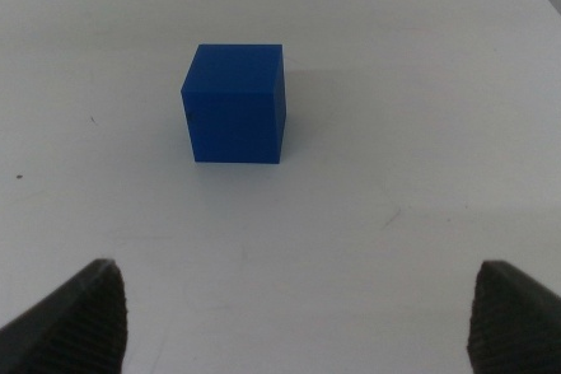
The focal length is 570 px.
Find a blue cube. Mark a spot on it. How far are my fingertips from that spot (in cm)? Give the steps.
Where the fingertips would meet: pixel (296, 303), depth ≈ 11.9 cm
Blue cube: pixel (233, 103), depth ≈ 31.1 cm
Forward = object depth − fingertip depth = 31.1 − 11.9 = 19.2 cm
Right of the fingertips ≈ -2.2 cm
Down from the fingertips ≈ -5.6 cm
Total distance = √(forward² + right² + down²) = √(19.2² + (-2.2)² + (-5.6)²) = 20.1 cm
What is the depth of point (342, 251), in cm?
27.9
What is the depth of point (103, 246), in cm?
29.3
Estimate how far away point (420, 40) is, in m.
0.433
